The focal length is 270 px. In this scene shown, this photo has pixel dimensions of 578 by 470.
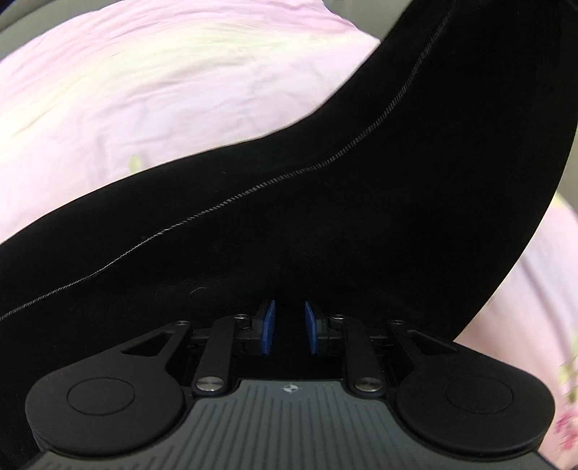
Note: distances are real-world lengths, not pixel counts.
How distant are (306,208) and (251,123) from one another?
133mm

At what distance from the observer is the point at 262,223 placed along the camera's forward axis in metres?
0.162

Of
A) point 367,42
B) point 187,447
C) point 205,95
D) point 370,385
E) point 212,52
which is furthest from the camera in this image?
point 367,42

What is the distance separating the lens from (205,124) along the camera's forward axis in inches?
9.51

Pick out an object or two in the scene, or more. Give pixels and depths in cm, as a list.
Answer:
- pink quilt [144,90]: 27.0 cm
- black pants [361,217]: 17.6 cm

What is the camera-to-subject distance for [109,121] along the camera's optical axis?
23.5 centimetres

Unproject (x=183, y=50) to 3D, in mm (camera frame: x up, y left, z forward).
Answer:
(326, 183, 333)

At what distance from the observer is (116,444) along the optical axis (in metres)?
0.034

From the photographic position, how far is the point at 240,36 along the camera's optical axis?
388 mm

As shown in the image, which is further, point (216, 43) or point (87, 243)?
point (216, 43)

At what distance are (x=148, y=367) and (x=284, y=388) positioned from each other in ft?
0.129

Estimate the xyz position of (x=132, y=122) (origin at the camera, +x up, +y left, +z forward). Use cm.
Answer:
(13.7, 17.8, 23.6)

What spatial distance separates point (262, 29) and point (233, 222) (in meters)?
0.519

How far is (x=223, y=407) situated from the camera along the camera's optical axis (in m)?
0.053

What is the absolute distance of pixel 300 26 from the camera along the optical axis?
1.605 ft

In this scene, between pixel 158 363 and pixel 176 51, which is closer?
pixel 158 363

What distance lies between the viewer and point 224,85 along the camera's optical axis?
0.289m

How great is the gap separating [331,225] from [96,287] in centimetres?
16.1
